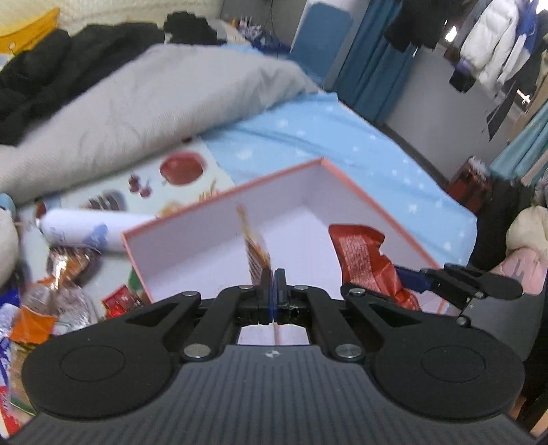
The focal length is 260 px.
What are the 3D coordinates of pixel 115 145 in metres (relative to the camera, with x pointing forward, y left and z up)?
(0.399, 0.293, 0.127)

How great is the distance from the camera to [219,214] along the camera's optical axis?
0.339 m

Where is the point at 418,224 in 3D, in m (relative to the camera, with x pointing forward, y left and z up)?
(0.554, -0.354, -0.026)

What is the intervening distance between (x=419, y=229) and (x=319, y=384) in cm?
60.0

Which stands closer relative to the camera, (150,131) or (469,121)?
(150,131)

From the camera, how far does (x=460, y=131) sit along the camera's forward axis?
1.622 m

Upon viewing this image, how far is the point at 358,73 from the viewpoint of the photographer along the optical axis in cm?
204.8

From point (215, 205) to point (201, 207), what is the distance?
0.074 ft

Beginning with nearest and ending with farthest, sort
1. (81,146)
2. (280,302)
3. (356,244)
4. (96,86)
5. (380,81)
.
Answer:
(280,302) < (356,244) < (81,146) < (96,86) < (380,81)

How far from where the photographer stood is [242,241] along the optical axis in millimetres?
415

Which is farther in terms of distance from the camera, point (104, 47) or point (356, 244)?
point (104, 47)

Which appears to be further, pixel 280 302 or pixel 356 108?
pixel 356 108

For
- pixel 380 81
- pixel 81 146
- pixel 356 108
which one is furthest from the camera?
pixel 356 108

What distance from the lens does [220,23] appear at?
3.943 feet

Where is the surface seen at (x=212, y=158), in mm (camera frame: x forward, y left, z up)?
(517, 128, 116)

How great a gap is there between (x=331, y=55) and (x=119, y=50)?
1353 millimetres

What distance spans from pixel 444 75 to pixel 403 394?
7.642 feet

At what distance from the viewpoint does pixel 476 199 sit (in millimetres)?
1288

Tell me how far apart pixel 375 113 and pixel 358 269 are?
2341 millimetres

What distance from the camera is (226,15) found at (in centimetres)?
146.2

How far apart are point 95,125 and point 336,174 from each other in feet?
1.547

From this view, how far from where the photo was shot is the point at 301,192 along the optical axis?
0.455 meters

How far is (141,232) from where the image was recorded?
26.0 centimetres
